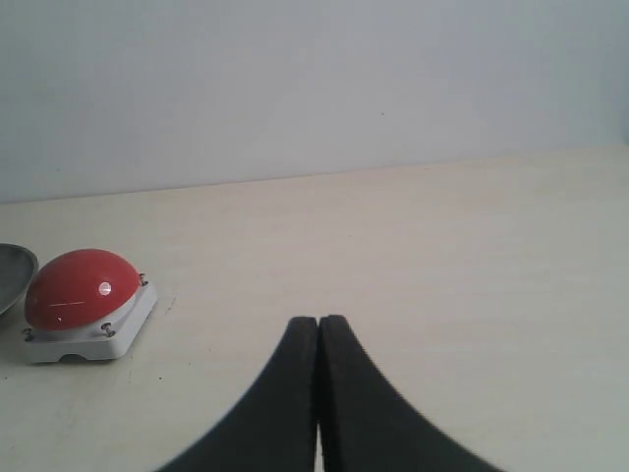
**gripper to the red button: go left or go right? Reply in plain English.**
To line up with the red button, the gripper must shift left.

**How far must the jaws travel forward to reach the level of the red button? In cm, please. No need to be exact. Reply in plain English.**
The approach-axis offset between the TCP and the red button is 25 centimeters.

